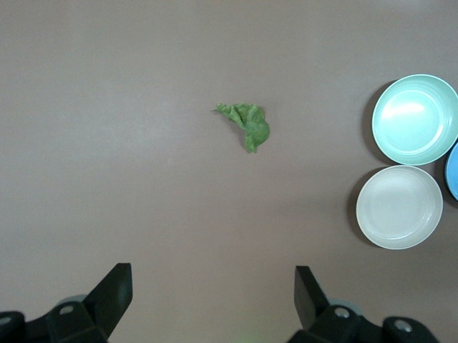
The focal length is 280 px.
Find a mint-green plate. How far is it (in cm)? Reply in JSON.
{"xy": [416, 112], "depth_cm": 62.1}
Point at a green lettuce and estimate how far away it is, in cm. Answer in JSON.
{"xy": [248, 117], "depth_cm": 59.7}
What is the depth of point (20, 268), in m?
0.678
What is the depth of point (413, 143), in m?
0.629
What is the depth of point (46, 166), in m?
0.647
